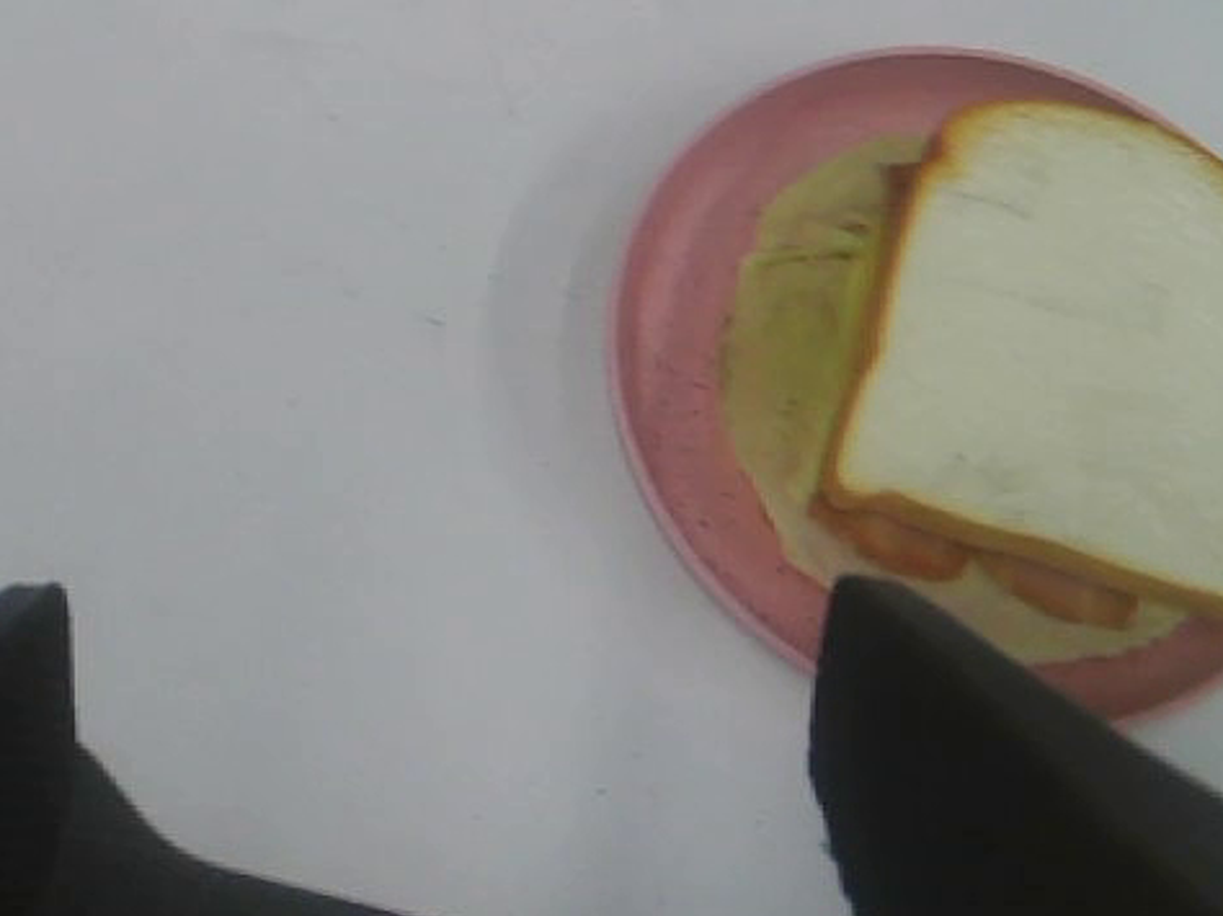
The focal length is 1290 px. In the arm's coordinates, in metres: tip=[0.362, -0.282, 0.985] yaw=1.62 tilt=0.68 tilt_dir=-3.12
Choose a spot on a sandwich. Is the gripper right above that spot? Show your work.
Sandwich: at (1053, 354)
Going straight down, the gripper lands at: (404, 730)
Error right in the picture ≈ 0.172 m
Error up in the picture ≈ 0.096 m
Picture right, in the arm's axes = (cos(yaw), sin(yaw)) = (cos(1.62), sin(1.62)) = (-0.049, 0.999)
Picture up, in the arm's axes = (-sin(yaw), cos(yaw)) = (-0.999, -0.049)
Move = error right × picture right + error up × picture up = 0.172 × (-0.049, 0.999) + 0.096 × (-0.999, -0.049) = (-0.104, 0.167) m
New position = tip + move = (0.362, -0.282) + (-0.104, 0.167) = (0.258, -0.115) m
Length of the move = √((-0.104)² + 0.167²) = 0.197 m
Lined up (within 0.02 m)? 0.197 ≥ 0.02, so no
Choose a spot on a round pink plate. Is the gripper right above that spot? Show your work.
Round pink plate: at (677, 354)
Going straight down, the gripper lands at: (404, 730)
Error right in the picture ≈ 0.083 m
Error up in the picture ≈ 0.110 m
Picture right, in the arm's axes = (cos(yaw), sin(yaw)) = (cos(1.62), sin(1.62)) = (-0.049, 0.999)
Picture up, in the arm's axes = (-sin(yaw), cos(yaw)) = (-0.999, -0.049)
Move = error right × picture right + error up × picture up = 0.083 × (-0.049, 0.999) + 0.110 × (-0.999, -0.049) = (-0.114, 0.078) m
New position = tip + move = (0.362, -0.282) + (-0.114, 0.078) = (0.248, -0.204) m
Length of the move = √((-0.114)² + 0.078²) = 0.138 m
Lined up (within 0.02 m)? 0.138 ≥ 0.02, so no
